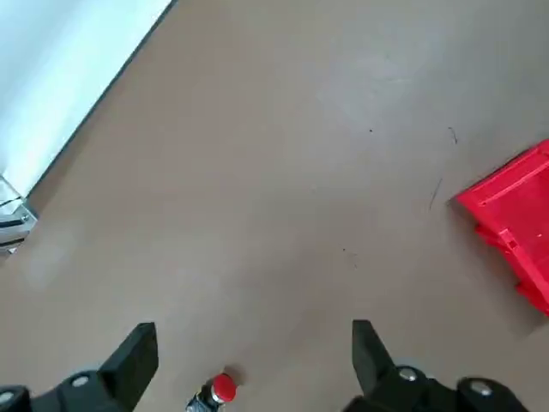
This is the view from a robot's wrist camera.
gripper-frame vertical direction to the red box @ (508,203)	up
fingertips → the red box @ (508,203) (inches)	14.1
